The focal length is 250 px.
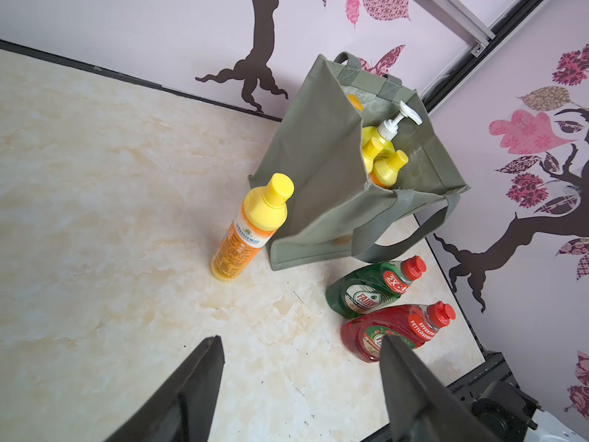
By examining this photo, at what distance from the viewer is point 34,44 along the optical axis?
1.550 ft

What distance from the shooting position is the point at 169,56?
1.811ft

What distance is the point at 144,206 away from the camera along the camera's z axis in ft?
1.40

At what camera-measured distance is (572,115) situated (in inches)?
22.62

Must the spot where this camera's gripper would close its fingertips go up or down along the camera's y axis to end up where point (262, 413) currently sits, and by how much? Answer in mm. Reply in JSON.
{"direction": "down", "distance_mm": 215}

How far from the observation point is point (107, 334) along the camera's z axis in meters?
0.33

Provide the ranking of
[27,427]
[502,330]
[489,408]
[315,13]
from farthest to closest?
[502,330] > [315,13] > [489,408] > [27,427]

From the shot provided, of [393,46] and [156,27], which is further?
[393,46]

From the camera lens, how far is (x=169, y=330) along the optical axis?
1.192ft

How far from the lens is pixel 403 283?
38.9 cm

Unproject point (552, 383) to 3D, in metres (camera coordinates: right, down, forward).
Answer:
(0.646, 0.381, 0.617)

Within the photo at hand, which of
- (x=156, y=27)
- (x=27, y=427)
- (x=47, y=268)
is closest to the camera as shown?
(x=27, y=427)

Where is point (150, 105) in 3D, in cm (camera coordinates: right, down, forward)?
(-30.9, -23.3, 52.8)

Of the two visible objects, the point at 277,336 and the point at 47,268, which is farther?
the point at 277,336

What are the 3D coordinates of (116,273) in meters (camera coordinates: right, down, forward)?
(-0.257, 0.071, 0.364)

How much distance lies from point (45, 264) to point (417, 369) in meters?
0.45

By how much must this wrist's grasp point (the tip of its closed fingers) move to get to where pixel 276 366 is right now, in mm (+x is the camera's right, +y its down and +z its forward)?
(-30, 173, 312)

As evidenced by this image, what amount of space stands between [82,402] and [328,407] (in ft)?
1.11

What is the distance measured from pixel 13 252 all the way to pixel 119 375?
7.84 inches

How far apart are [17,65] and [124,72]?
0.17m

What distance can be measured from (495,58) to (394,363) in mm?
981

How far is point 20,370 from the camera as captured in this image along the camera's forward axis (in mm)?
284

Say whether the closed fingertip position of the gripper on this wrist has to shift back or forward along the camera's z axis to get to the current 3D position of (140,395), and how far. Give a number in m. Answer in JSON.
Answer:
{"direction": "forward", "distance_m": 0.222}

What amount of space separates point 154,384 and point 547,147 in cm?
95.5

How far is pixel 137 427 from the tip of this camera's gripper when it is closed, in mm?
54

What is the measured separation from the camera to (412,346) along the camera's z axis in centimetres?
40.1

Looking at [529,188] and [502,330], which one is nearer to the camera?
[529,188]
